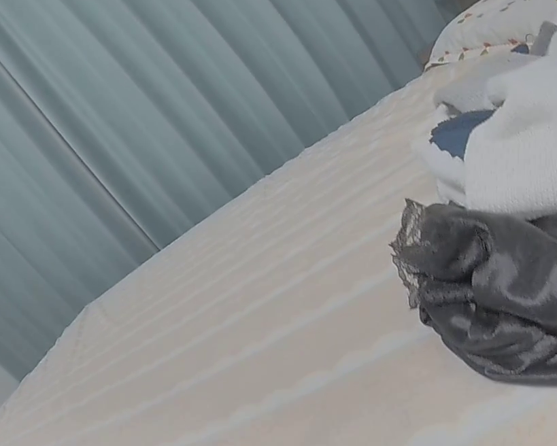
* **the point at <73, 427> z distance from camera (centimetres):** 39.0
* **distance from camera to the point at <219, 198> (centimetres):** 146.2
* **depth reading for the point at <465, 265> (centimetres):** 16.9
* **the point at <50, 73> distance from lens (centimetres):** 129.3
